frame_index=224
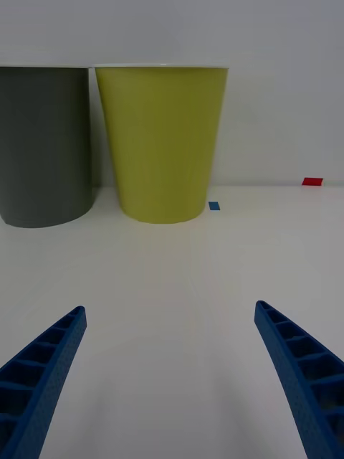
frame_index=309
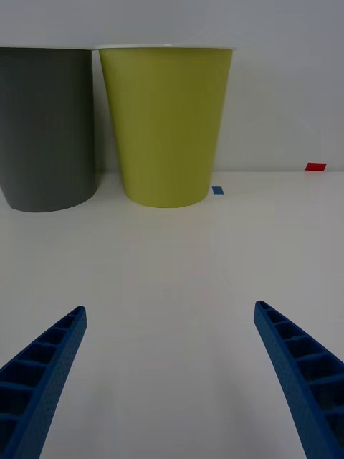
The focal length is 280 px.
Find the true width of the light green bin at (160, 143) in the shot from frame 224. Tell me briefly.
166 mm or so.

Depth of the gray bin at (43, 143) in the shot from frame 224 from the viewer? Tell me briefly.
Roughly 385 mm.

